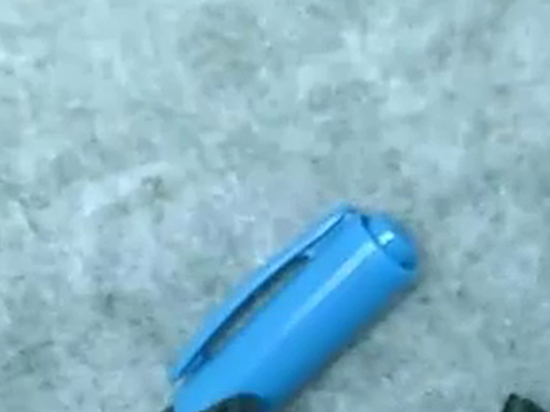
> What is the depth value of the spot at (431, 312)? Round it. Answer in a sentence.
From the viewpoint of this photo, the spot at (431, 312) is 5 inches away.
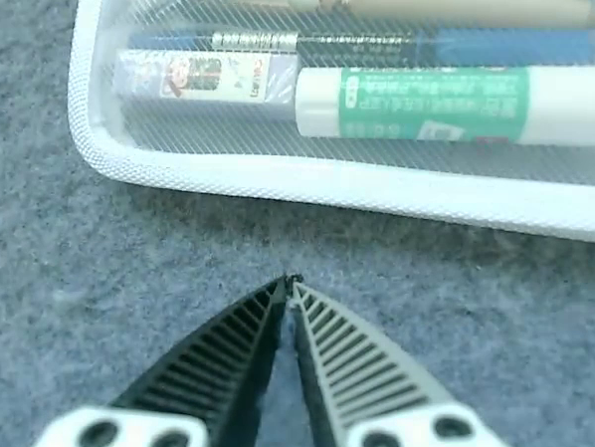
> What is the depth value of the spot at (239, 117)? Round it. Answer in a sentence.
From the viewpoint of this photo, the spot at (239, 117) is 6 inches away.
